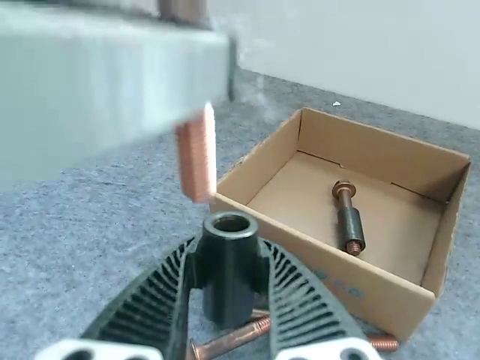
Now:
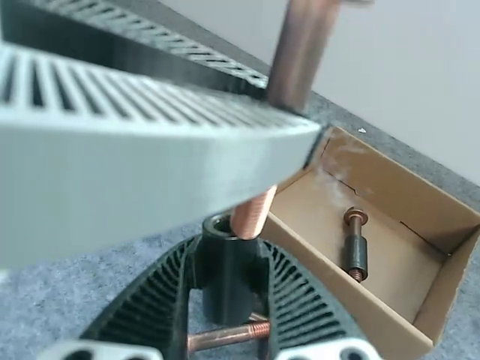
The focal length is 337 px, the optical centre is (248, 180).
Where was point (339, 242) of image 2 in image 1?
[331, 218]
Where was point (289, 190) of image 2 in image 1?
[274, 180]
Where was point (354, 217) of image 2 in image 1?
[342, 191]
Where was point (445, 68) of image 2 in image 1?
[400, 20]
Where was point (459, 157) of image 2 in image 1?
[438, 103]
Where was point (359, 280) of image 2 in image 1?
[358, 251]
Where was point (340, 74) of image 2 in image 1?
[302, 54]
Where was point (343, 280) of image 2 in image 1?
[333, 256]
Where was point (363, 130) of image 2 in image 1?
[337, 103]
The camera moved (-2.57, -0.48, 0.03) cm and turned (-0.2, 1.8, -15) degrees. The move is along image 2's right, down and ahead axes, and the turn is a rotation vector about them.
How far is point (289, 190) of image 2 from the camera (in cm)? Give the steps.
Same point in image 1: (274, 180)
Lens distortion: small
Corrected for the turn = (274, 180) rotated by (0.2, -1.8, 15) degrees = (263, 184)
Shift in x = 263 - 289 = -26 px
Pixels from centre = 263 - 248 = 15 px
Depth = (focal length × move right - pixels from centre × move ahead) / shift = (337 × (-2.57) - 15 × 0.03) / (-26) = (-866.09 - 0.45) / (-26) = -866.54 / (-26) = 33.3 cm
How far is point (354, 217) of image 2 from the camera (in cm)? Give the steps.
Same point in image 1: (342, 191)
Lens distortion: small
Corrected for the turn = (342, 191) rotated by (0.2, -1.8, 15) degrees = (325, 212)
Shift in x = 325 - 354 = -29 px
Pixels from centre = 325 - 248 = 77 px
Depth = (focal length × move right - pixels from centre × move ahead) / shift = (337 × (-2.57) - 77 × 0.03) / (-29) = (-866.09 - 2.31) / (-29) = -868.4 / (-29) = 29.9 cm
